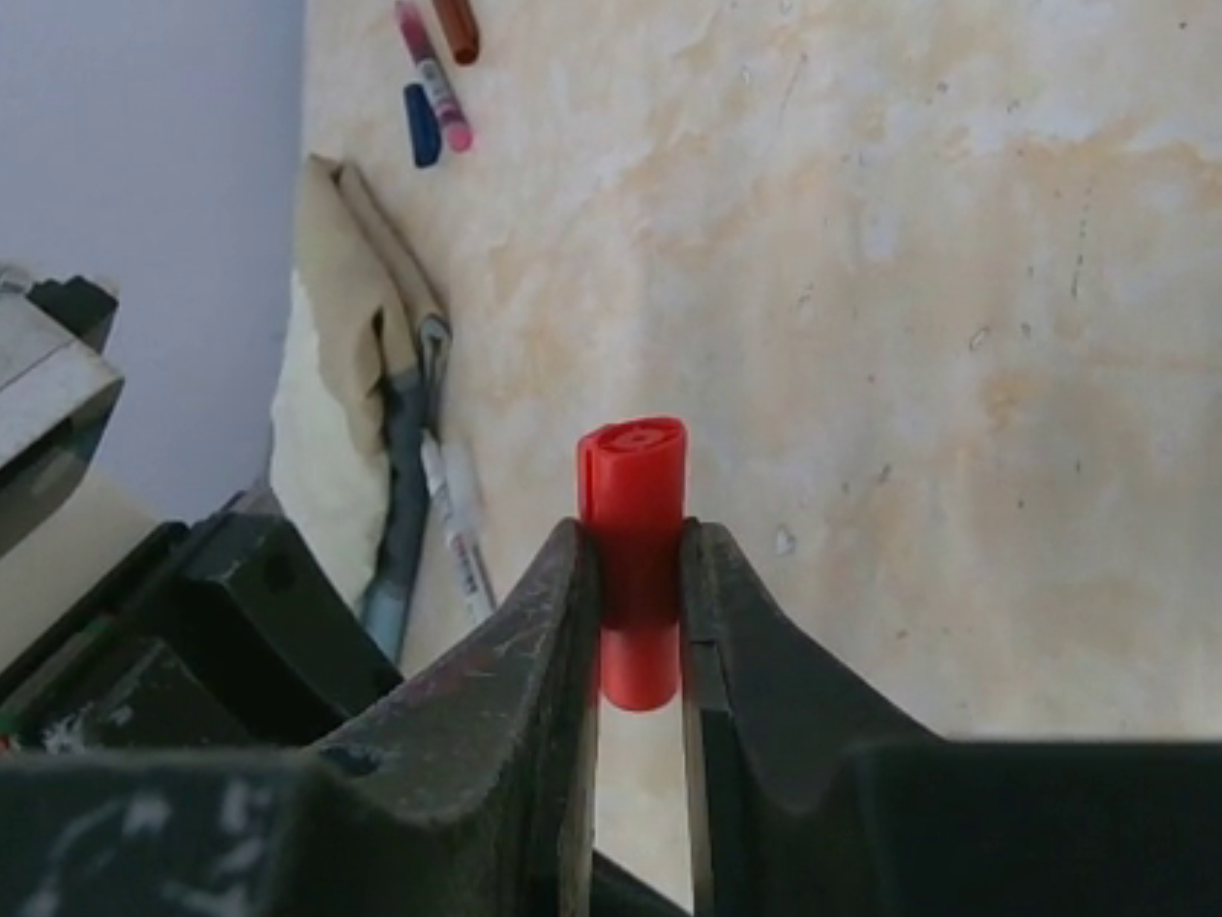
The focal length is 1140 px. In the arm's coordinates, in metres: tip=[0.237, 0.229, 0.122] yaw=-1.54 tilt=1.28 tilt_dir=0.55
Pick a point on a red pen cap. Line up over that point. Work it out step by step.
Red pen cap: at (631, 465)
Going straight down, the gripper lands at: (1170, 551)
Offset right in the picture ≈ 0.013 m (as if seen from straight overhead; perspective puts the point's pixel left of the landing spot)
Offset up in the picture ≈ 0.012 m
Picture right, in the arm's axes = (cos(yaw), sin(yaw)) = (cos(-1.54), sin(-1.54)) = (0.031, -1.000)
Picture up, in the arm's axes = (-sin(yaw), cos(yaw)) = (1.000, 0.031)
Move = offset right × picture right + offset up × picture up = 0.013 × (0.031, -1.000) + 0.012 × (1.000, 0.031) = (0.012, -0.013) m
New position = tip + move = (0.237, 0.229) + (0.012, -0.013) = (0.249, 0.216) m
Length of the move = √(0.012² + (-0.013)²) = 0.018 m
Lined up to begin with (within 0.02 m)? 0.018 < 0.02, so yes
